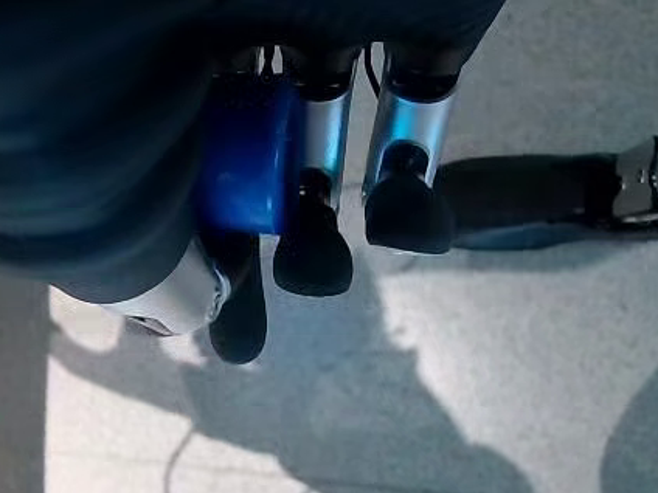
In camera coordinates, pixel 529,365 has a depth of 44.9 cm.
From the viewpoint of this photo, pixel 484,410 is 44.5 cm away.
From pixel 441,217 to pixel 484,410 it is 37.0 cm.
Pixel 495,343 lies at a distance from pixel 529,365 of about 3.3 cm.
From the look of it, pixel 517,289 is 45.3 cm from the camera.
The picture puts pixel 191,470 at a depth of 42.9 cm.
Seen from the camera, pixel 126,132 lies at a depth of 6.4 cm.
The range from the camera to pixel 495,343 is 45.0 cm.
